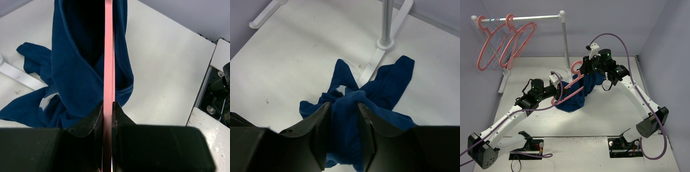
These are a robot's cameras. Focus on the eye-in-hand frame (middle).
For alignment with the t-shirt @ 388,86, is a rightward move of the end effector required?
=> yes
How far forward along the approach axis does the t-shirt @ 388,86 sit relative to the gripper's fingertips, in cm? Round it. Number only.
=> 19
